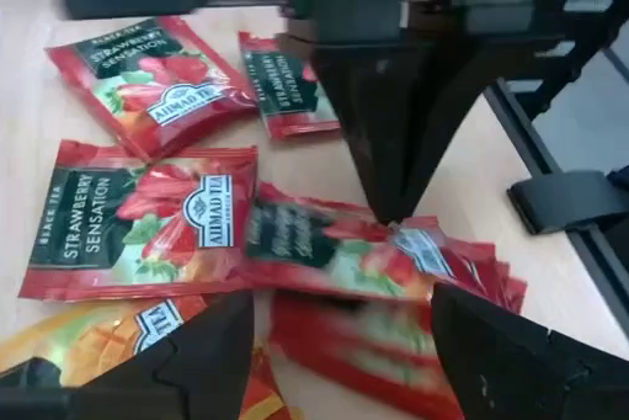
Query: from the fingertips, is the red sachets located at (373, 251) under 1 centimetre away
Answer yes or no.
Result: No
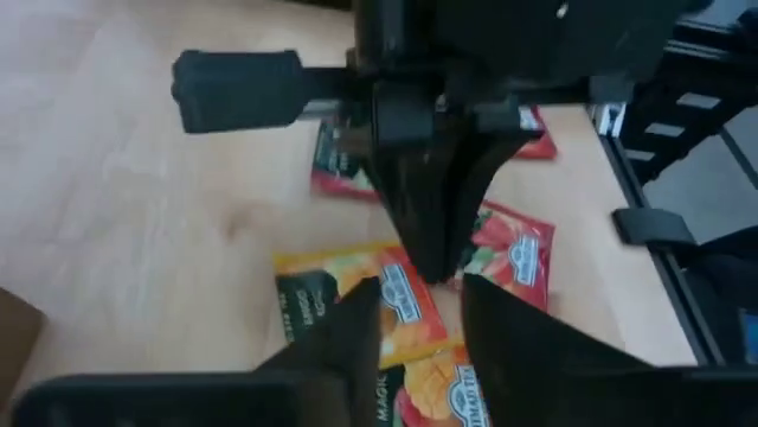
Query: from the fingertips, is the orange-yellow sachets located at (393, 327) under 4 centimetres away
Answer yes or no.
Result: No
